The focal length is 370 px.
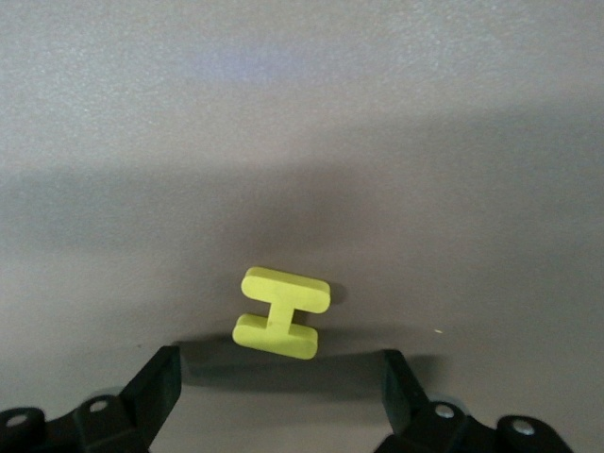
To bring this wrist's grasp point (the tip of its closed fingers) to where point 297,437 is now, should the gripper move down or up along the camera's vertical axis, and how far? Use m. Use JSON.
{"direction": "down", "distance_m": 0.027}

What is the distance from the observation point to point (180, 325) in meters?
0.144

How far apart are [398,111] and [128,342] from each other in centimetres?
13.5

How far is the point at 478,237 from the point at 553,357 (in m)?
0.060

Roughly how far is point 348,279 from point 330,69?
0.072m

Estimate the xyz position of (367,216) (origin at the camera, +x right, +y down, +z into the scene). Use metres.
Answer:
(0.022, -0.005, 0.128)

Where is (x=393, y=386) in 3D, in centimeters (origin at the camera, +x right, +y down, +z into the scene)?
(3.2, 5.6, 13.2)

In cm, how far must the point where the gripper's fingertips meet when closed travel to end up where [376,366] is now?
4.4

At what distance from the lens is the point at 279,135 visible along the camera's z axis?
0.121 metres

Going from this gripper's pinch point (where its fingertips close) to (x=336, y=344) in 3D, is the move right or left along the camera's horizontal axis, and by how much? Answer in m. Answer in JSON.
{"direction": "right", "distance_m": 0.023}

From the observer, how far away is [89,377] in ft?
0.503

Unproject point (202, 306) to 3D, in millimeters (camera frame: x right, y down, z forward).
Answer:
(-40, 29, 141)

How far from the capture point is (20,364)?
0.503ft

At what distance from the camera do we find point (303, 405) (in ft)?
0.499

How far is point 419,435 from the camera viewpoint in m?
0.092

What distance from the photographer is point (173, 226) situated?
0.132 m

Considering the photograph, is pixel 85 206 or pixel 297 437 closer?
pixel 85 206

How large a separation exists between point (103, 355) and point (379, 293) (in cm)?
11.5

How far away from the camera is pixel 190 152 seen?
0.124m

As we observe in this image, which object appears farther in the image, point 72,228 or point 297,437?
point 297,437

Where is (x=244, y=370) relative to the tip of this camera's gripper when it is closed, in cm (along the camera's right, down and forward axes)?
(-1.4, -0.5, -1.6)

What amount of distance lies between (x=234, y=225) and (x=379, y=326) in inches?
2.63

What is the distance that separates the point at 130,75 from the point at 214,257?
0.067 meters

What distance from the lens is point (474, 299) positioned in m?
0.135

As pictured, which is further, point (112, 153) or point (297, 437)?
point (297, 437)
